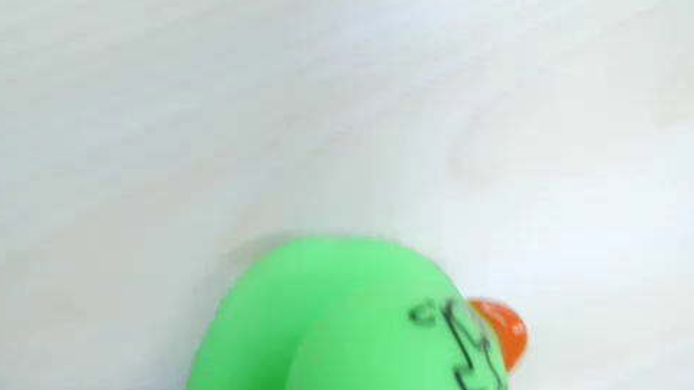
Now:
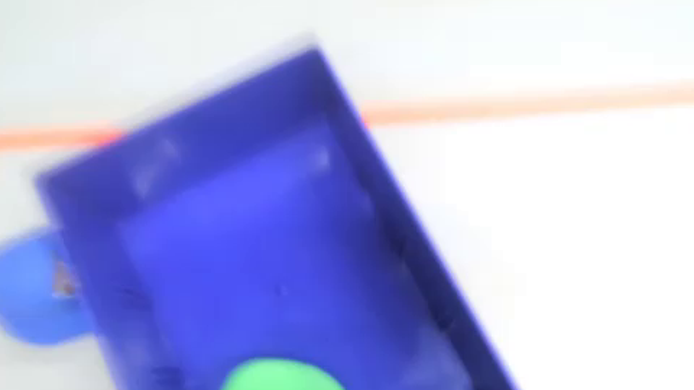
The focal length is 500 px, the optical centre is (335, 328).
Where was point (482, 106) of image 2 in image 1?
out of view
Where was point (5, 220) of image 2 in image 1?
out of view
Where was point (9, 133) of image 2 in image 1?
out of view
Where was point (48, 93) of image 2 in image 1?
out of view
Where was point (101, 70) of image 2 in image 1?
out of view
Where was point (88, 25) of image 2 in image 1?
out of view
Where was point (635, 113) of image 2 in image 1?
out of view
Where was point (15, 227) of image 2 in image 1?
out of view
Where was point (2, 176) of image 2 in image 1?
out of view
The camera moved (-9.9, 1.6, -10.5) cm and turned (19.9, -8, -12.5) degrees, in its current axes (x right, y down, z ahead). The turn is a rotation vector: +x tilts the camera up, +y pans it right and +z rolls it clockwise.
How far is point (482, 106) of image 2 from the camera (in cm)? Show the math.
Same point in image 1: out of view, so can't triangulate
Depth ≈ 26.7 cm
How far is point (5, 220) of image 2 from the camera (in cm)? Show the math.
Same point in image 1: out of view, so can't triangulate
Depth ≈ 26.9 cm
